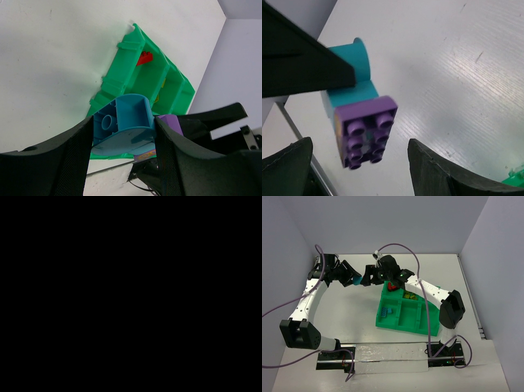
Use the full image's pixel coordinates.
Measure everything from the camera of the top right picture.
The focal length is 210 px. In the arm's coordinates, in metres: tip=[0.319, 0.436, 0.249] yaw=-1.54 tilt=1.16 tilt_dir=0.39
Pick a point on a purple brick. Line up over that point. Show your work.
Purple brick: at (366, 131)
Going straight down, the gripper lands at: (358, 143)
Gap right in the picture ≈ 0.025 m
Gap up in the picture ≈ 0.005 m
Picture right, in the arm's axes = (cos(yaw), sin(yaw)) = (cos(-1.54), sin(-1.54)) = (0.031, -1.000)
Picture up, in the arm's axes = (-sin(yaw), cos(yaw)) = (1.000, 0.031)
Move = gap right × picture right + gap up × picture up = 0.025 × (0.031, -1.000) + 0.005 × (1.000, 0.031) = (0.006, -0.025) m
Goal = tip + move = (0.319, 0.436) + (0.006, -0.025) = (0.325, 0.411) m
Length of the move = √(0.006² + (-0.025)²) = 0.026 m
Already lined up (within 0.02 m)? 0.026 ≥ 0.02, so no
